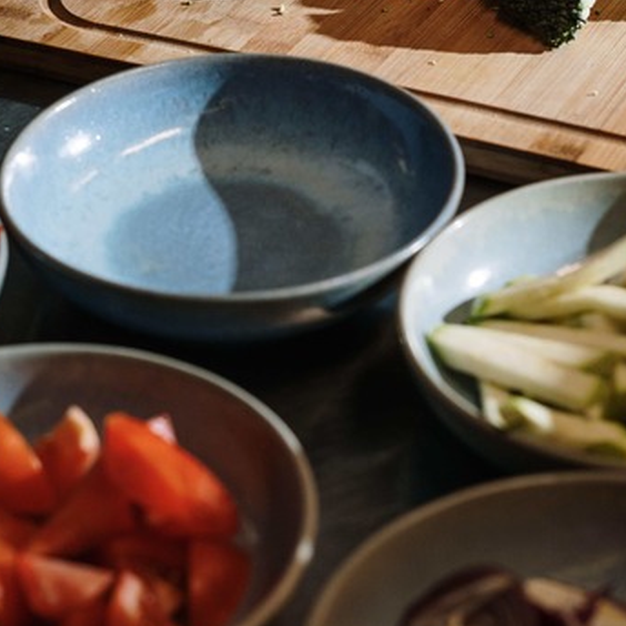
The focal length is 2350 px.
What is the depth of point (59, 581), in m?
0.735
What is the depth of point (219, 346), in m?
0.876
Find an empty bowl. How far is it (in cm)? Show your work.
Location: (228, 193)
Opposite edges: (2, 208), (461, 179)
Size in the image = sqrt((461 - 2)^2 + (208 - 179)^2) = 460 px
Actual size: about 18.5 cm
Distance from the camera = focal length * actual size / size in the image = 2350 * 18.5 / 460 = 94.5 cm
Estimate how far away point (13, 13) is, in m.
1.101
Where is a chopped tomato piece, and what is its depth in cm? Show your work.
Location: (166, 479)
Opposite edges: (104, 428), (232, 534)
Size in the image = sqrt((232 - 104)^2 + (534 - 428)^2) = 166 px
Actual size: about 5.3 cm
Distance from the camera = focal length * actual size / size in the image = 2350 * 5.3 / 166 = 75.0 cm
